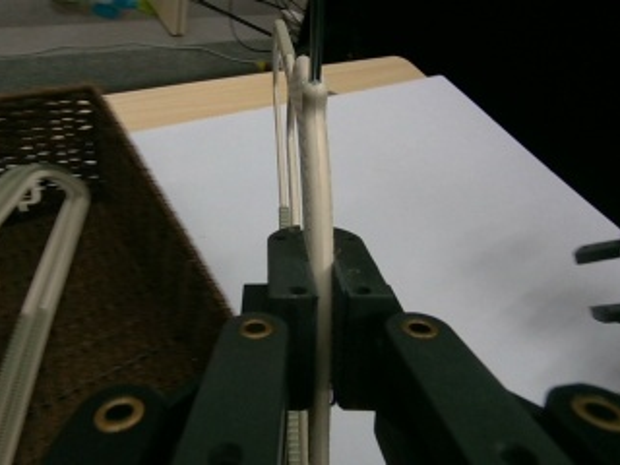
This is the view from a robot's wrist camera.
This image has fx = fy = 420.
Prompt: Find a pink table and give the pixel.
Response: no pink table in this image

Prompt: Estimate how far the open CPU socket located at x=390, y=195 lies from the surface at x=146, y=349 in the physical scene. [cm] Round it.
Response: not in this picture

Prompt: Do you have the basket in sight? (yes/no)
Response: yes

